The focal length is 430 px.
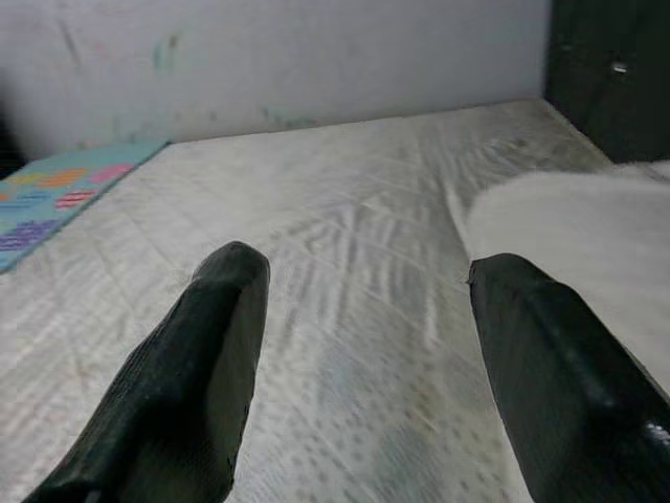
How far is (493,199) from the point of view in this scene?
2.089 ft

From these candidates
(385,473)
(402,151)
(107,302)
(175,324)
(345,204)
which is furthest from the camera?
(402,151)

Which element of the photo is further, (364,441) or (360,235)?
(360,235)

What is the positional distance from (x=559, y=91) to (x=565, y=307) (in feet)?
4.00

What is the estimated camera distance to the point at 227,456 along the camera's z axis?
0.239ft

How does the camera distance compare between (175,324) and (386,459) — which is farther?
(386,459)

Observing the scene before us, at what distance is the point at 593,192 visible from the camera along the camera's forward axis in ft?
1.63

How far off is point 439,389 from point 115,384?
1.553ft

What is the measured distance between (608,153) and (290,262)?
675 millimetres

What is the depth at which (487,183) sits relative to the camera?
2.848 feet

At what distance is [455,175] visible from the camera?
0.92 meters

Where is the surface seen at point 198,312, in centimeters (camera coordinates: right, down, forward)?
(-2.2, 1.0, 6.9)

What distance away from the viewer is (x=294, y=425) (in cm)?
47.2

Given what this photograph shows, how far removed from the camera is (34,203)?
1.21 metres

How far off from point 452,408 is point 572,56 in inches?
36.41

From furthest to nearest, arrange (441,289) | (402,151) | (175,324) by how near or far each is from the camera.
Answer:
(402,151) > (441,289) > (175,324)

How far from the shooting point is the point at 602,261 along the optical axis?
0.39m

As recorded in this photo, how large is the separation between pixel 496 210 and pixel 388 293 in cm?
19.5

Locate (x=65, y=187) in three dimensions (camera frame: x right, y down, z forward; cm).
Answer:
(-80.7, -18.3, 127.8)

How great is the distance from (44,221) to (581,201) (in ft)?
3.89

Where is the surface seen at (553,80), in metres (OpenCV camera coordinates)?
(0.576, -0.442, 1.123)

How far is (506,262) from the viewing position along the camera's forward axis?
9.5cm

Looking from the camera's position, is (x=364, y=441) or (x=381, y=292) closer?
(x=364, y=441)
